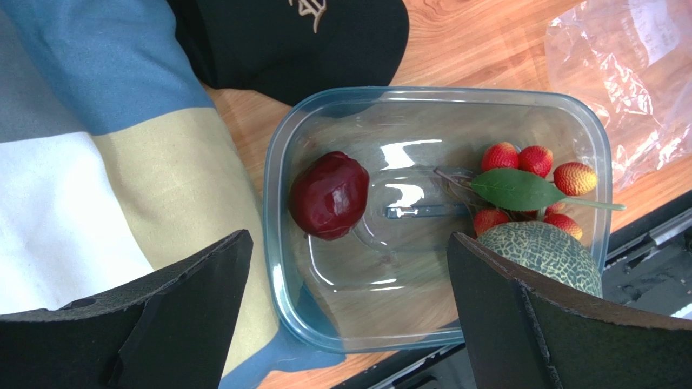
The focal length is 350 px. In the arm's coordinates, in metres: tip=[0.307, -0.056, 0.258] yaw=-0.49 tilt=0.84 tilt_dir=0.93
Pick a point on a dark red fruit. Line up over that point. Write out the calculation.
Dark red fruit: at (327, 196)
Spot straight below the gripper: (317, 208)
Error right in the picture ≈ 0.010 m
Error up in the picture ≈ 0.011 m
Picture right, in the arm's axes = (cos(yaw), sin(yaw)) = (cos(-0.49), sin(-0.49)) = (0.882, -0.471)
Picture up, in the arm's axes = (-sin(yaw), cos(yaw)) = (0.471, 0.882)
Move = error right × picture right + error up × picture up = 0.010 × (0.882, -0.471) + 0.011 × (0.471, 0.882) = (0.014, 0.005) m
New position = tip + move = (0.307, -0.056) + (0.014, 0.005) = (0.321, -0.051) m
Distance to move = √(0.014² + 0.005²) = 0.015 m
Lined up before moving (within 0.02 m)? 0.015 < 0.02, so yes
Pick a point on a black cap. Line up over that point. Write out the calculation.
Black cap: at (289, 49)
Spot straight below the gripper: (317, 208)
Error right in the picture ≈ -0.027 m
Error up in the picture ≈ 0.144 m
Picture right, in the arm's axes = (cos(yaw), sin(yaw)) = (cos(-0.49), sin(-0.49)) = (0.882, -0.471)
Picture up, in the arm's axes = (-sin(yaw), cos(yaw)) = (0.471, 0.882)
Move = error right × picture right + error up × picture up = -0.027 × (0.882, -0.471) + 0.144 × (0.471, 0.882) = (0.044, 0.140) m
New position = tip + move = (0.307, -0.056) + (0.044, 0.140) = (0.351, 0.084) m
Distance to move = √(0.044² + 0.140²) = 0.147 m
Lined up before moving (within 0.02 m)? 0.147 ≥ 0.02, so no
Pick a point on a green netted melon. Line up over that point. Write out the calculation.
Green netted melon: at (530, 242)
Spot straight below the gripper: (317, 208)
Error right in the picture ≈ 0.176 m
Error up in the picture ≈ -0.024 m
Picture right, in the arm's axes = (cos(yaw), sin(yaw)) = (cos(-0.49), sin(-0.49)) = (0.882, -0.471)
Picture up, in the arm's axes = (-sin(yaw), cos(yaw)) = (0.471, 0.882)
Move = error right × picture right + error up × picture up = 0.176 × (0.882, -0.471) + (-0.024) × (0.471, 0.882) = (0.144, -0.104) m
New position = tip + move = (0.307, -0.056) + (0.144, -0.104) = (0.451, -0.160) m
Distance to move = √(0.144² + (-0.104)²) = 0.178 m
Lined up before moving (within 0.02 m)? 0.178 ≥ 0.02, so no
